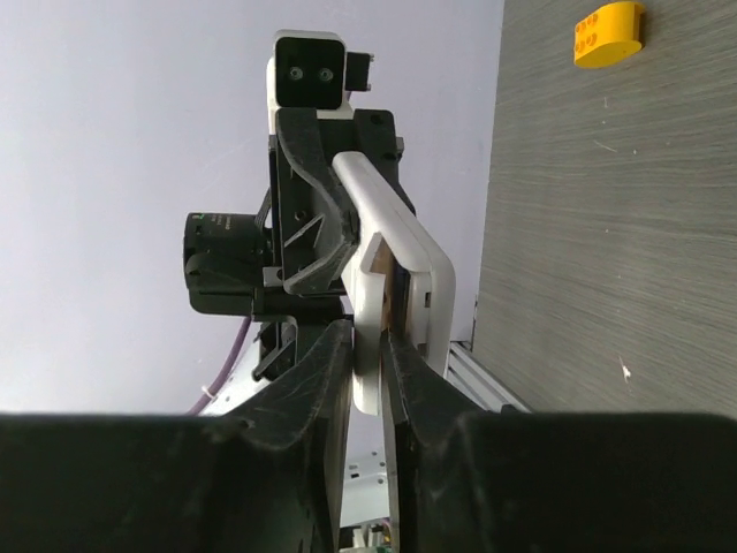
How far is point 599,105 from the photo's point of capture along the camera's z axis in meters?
0.465

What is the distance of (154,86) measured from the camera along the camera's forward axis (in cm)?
67.2

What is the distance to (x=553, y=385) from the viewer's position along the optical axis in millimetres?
536

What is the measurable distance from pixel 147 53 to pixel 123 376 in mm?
457

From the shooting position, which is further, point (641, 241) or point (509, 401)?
point (509, 401)

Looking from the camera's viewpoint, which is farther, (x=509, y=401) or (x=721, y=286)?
(x=509, y=401)

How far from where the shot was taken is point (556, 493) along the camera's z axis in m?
0.031

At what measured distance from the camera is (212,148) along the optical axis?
70.1cm

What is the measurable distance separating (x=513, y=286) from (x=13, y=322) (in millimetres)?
688

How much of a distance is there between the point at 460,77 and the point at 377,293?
687 millimetres

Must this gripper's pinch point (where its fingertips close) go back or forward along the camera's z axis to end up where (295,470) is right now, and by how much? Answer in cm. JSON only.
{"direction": "back", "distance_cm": 9.4}

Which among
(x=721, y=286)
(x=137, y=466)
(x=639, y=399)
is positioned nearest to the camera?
(x=137, y=466)

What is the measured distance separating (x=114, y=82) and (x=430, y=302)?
2.246ft

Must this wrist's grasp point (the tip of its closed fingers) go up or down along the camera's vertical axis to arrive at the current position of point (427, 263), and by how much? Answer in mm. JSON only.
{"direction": "up", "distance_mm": 21}

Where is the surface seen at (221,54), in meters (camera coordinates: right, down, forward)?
(-0.200, -0.302, 0.679)

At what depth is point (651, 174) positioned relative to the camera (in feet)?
1.315

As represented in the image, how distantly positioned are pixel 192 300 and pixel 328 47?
0.198 metres

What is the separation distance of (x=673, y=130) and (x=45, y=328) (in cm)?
79.2

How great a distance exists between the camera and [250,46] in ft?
2.243

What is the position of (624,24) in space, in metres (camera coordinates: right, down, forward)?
(0.207, -0.203, 0.395)

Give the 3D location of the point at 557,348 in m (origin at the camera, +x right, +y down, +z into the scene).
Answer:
(0.202, 0.077, 0.527)

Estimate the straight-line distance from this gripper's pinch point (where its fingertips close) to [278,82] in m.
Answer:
0.195

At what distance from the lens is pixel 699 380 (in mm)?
351

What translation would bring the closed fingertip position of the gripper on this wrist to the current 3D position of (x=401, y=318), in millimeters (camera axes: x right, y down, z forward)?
(10, -5, -4)

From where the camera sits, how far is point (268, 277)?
0.880ft

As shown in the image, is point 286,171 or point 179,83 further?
point 179,83

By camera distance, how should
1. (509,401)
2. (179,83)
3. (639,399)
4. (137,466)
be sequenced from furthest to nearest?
(179,83)
(509,401)
(639,399)
(137,466)
